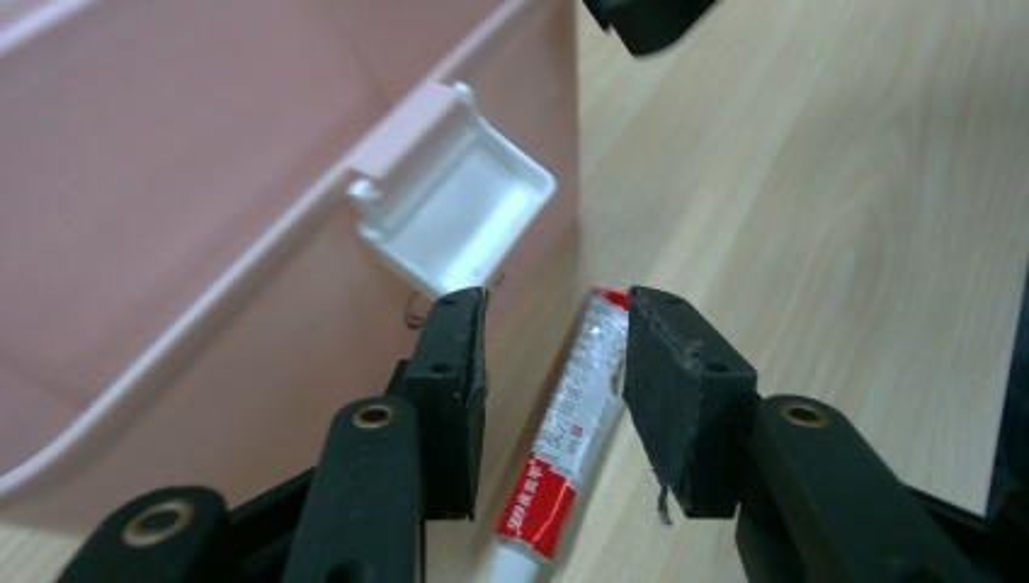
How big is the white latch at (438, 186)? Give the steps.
True size ≈ 4.2 cm
Edges: (379, 124), (504, 256)
Apparent size = √((504 - 379)² + (256 - 124)²) = 182 px
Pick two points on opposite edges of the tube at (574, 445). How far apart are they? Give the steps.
True size ≈ 2.2 cm
Edges: (540, 431), (599, 455)
Apparent size = √((599 - 540)² + (455 - 431)²) = 64 px
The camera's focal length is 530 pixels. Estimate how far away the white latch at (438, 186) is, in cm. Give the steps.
Distance from the camera = focal length × true size / apparent size = 530 × 4.2 / 182 = 12.2 cm
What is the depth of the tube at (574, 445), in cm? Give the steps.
Distance from the camera = focal length × true size / apparent size = 530 × 2.2 / 64 = 18.2 cm
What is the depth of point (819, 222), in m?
0.247
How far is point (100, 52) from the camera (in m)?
0.194
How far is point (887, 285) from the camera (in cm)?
22.4
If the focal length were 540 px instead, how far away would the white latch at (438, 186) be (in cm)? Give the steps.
Distance from the camera = focal length × true size / apparent size = 540 × 4.2 / 182 = 12.5 cm
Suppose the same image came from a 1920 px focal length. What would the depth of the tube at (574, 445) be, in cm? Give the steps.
Distance from the camera = focal length × true size / apparent size = 1920 × 2.2 / 64 = 66.0 cm
